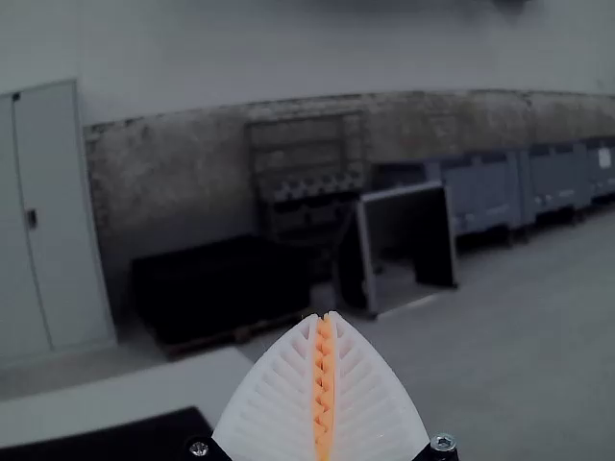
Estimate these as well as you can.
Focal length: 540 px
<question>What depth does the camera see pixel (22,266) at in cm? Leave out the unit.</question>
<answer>305</answer>
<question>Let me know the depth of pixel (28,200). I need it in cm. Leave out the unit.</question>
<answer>301</answer>
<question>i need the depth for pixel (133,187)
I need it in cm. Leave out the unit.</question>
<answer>386</answer>
